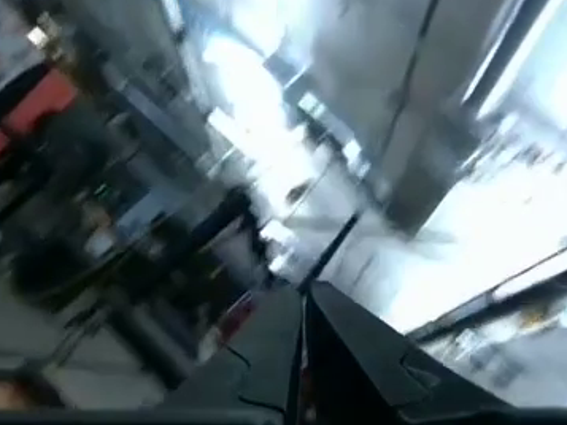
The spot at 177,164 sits 4.31m from the camera.
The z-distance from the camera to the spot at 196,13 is 4.01m.
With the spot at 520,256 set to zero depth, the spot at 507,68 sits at -1.05m.
